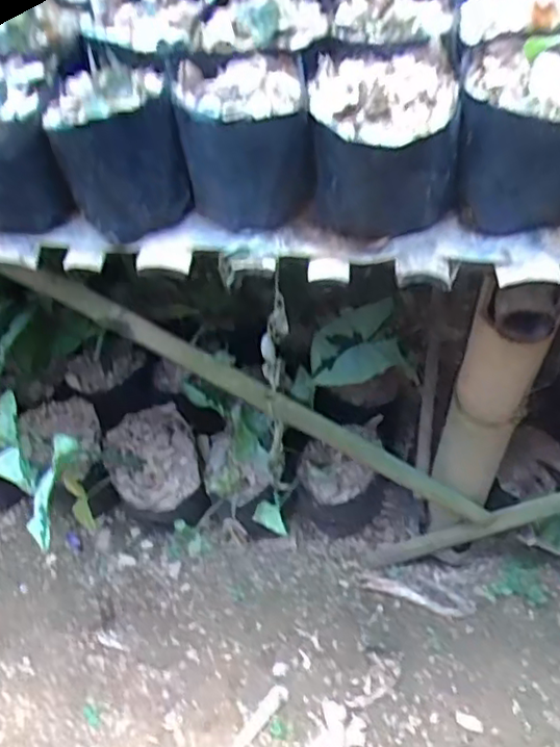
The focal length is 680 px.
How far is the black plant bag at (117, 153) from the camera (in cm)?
50.3
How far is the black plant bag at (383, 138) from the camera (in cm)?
48.1
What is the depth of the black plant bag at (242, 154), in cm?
49.1
